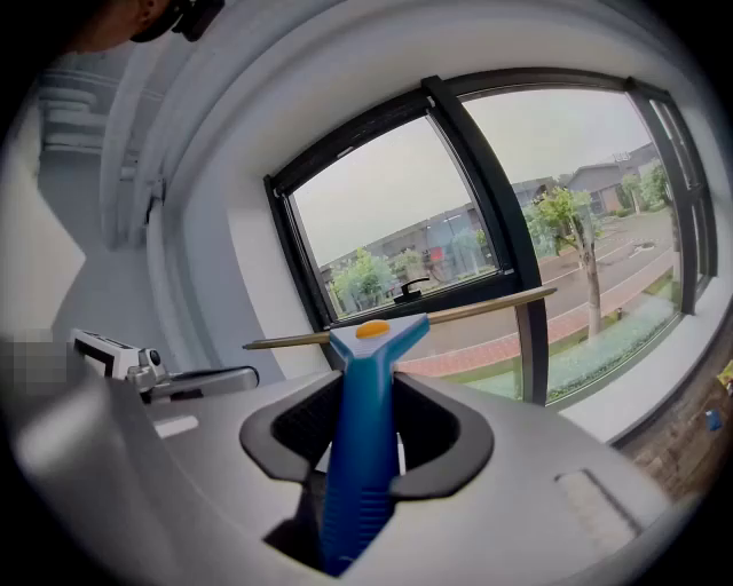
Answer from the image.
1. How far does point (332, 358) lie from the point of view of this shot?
Approximately 79.9 cm.
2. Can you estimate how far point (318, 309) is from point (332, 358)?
About 25.0 cm apart.
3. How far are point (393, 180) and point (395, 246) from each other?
The distance is about 29.8 cm.
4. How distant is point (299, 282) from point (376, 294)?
approx 36.7 cm
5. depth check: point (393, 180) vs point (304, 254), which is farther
Point (304, 254) sits farther back.
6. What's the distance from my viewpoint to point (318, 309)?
Around 81.7 cm.
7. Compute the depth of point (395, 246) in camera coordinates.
Roughly 73.3 cm from the viewpoint.
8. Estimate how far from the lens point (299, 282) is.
I'd estimate 78.1 cm.
